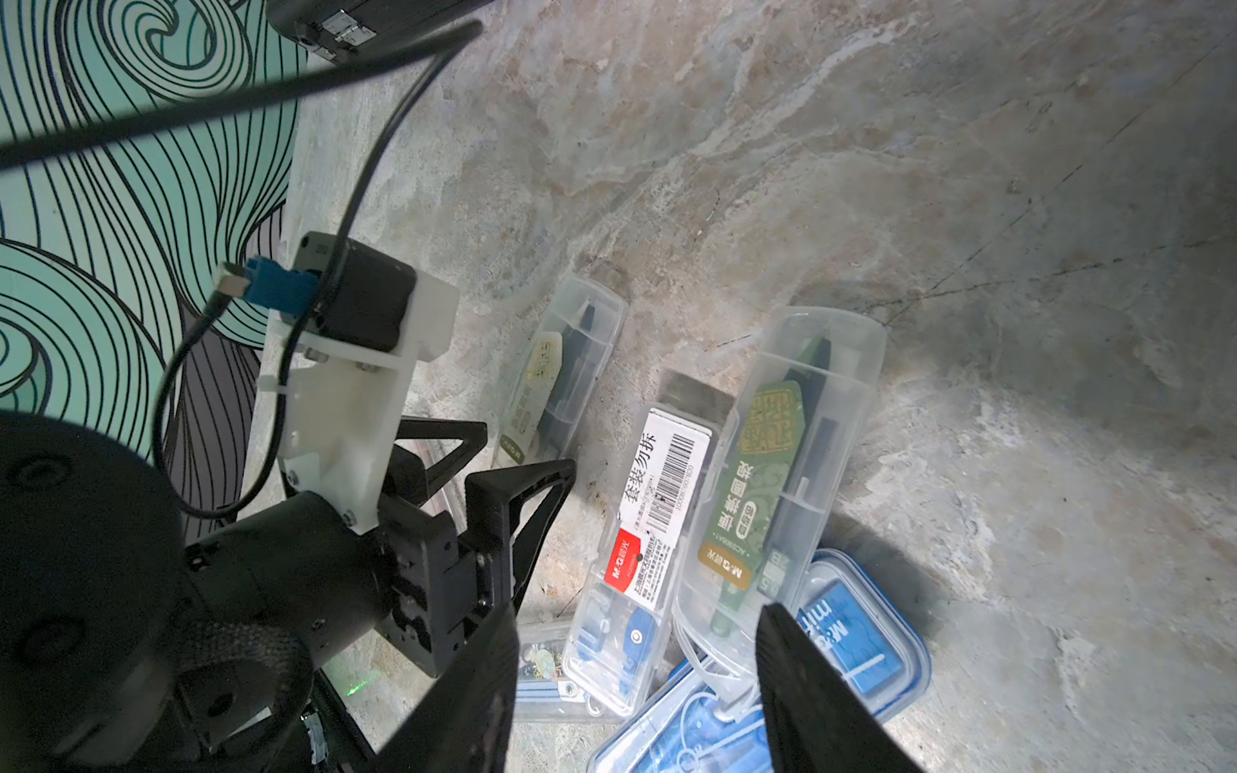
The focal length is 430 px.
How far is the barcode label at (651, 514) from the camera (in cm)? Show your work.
Real size ≈ 7.7 cm
Opposite edges: (626, 595), (681, 419)
Apparent size = √((681 − 626)² + (595 − 419)²) = 184 px
Depth = focal length × real size ÷ apparent size = 430 × 7.7 ÷ 184 = 18.0 cm
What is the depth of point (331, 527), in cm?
15.8
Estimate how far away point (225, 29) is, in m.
0.419
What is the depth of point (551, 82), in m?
0.255
